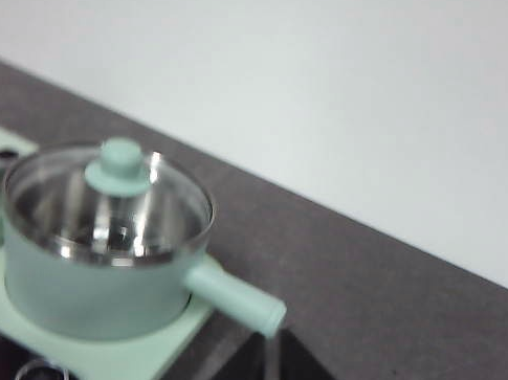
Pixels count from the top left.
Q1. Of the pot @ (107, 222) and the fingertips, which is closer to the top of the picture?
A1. The pot @ (107, 222).

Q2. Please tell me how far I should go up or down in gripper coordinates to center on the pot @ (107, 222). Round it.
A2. 0.07m down.

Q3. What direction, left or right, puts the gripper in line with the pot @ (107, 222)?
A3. Left.

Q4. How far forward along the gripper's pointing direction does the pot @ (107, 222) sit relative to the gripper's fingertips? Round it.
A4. Approx. 0.28m.

